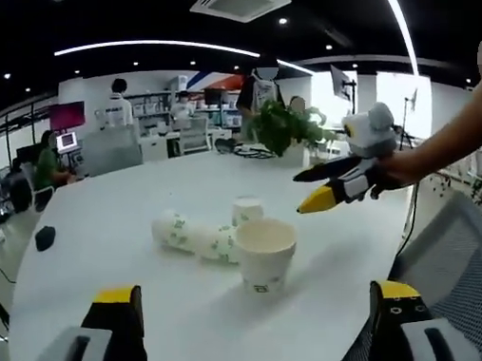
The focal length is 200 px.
Is the breadth of the upright cup at pixel (265, 254) smaller than 1.7 inches? Return JSON. Answer: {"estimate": false}
Can you estimate how far the white table at pixel (136, 193) is from the small inverted cup at pixel (247, 210)? Use inches. A rough figure will do. Return JSON. Answer: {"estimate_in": 19}
Need to know the nearer one: the white table at pixel (136, 193) or the upright cup at pixel (265, 254). Return JSON. Answer: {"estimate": "upright cup"}
Camera-to-potted plant at pixel (286, 126) range? Use inches. A rough figure will do. Return JSON. Answer: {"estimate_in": 32}
